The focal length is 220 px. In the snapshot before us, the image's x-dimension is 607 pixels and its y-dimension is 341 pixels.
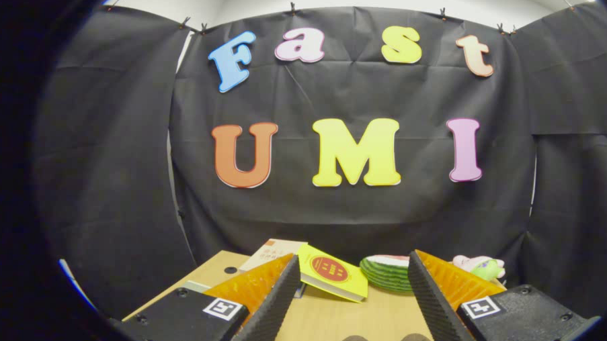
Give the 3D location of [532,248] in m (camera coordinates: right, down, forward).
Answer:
(1.083, 0.465, 0.564)

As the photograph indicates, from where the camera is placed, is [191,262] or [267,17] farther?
[191,262]

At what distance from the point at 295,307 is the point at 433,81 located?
1111 mm

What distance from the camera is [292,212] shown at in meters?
0.911

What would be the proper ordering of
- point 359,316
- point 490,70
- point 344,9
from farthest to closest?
point 344,9 > point 490,70 > point 359,316

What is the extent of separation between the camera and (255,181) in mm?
952

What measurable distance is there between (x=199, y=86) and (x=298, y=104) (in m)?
0.591

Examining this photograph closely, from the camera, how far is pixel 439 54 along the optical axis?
0.735m

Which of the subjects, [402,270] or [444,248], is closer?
[402,270]

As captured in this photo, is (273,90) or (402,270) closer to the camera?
(402,270)

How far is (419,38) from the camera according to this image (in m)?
0.751

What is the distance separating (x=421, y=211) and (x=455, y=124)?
1.477 feet

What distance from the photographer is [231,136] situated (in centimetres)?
97.7

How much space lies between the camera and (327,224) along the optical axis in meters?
0.875

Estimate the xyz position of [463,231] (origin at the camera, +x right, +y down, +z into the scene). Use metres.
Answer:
(0.683, 0.319, 0.744)

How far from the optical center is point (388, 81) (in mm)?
802

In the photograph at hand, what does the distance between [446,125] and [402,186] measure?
1.163ft

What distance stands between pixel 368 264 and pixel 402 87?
0.794m

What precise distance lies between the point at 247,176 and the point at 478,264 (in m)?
0.969

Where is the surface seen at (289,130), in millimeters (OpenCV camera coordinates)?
(-63, -190, 909)

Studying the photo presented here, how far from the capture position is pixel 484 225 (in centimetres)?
71.6

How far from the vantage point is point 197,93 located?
1.012 metres

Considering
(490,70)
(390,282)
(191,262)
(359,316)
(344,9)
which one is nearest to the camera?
(359,316)
